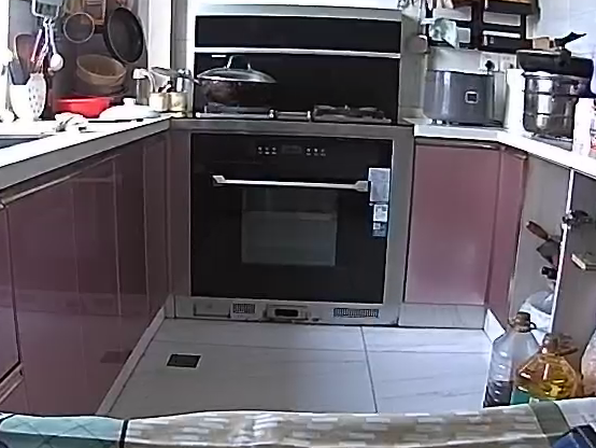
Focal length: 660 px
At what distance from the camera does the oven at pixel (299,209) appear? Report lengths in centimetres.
247.5 centimetres
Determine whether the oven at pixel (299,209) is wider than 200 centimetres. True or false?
False
